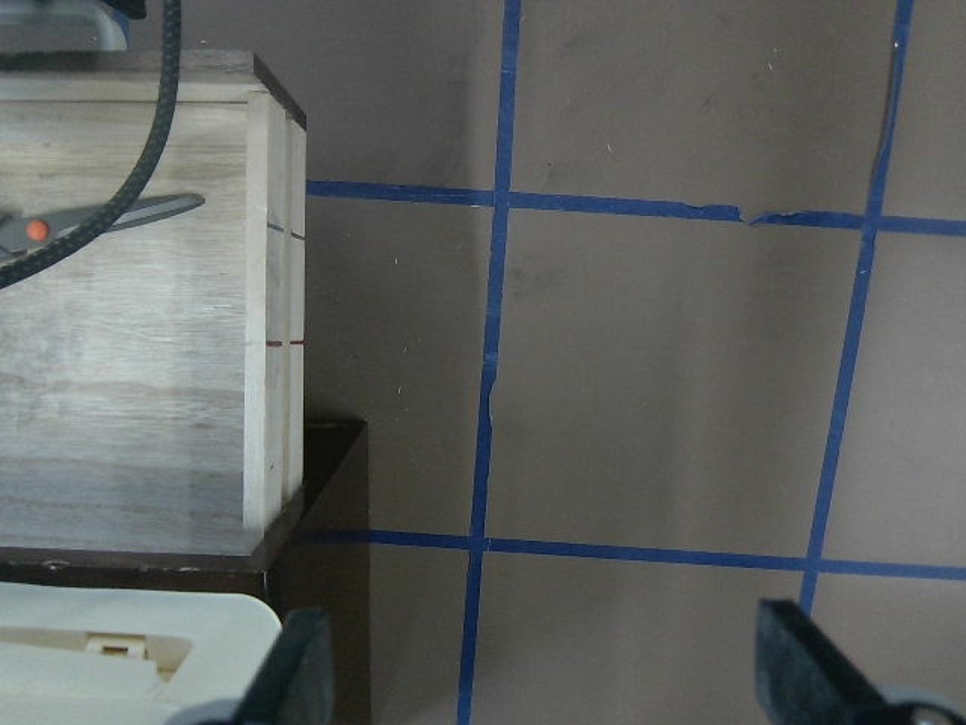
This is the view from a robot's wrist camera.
forward gap from the fingertips along the tool axis to the scissors	7.8 in
planar end effector move to the scissors	left by 9.7 in and up by 4.1 in
